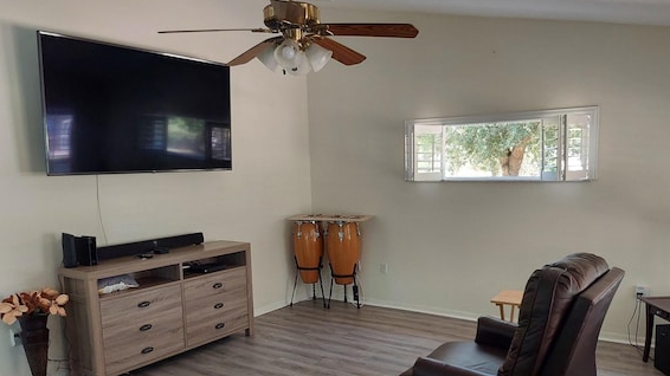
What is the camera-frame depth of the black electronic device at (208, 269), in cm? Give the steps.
Edges: (185, 269), (226, 268)
Physical span across the line of sight ≈ 34.7 cm
Span in pixels = √((226 − 185)² + (269 − 268)²) = 41 px
Focal length ≈ 520 px
Distance from the camera = focal length × physical span / span in pixels = 520 × 34.7 / 41 = 440.1 cm
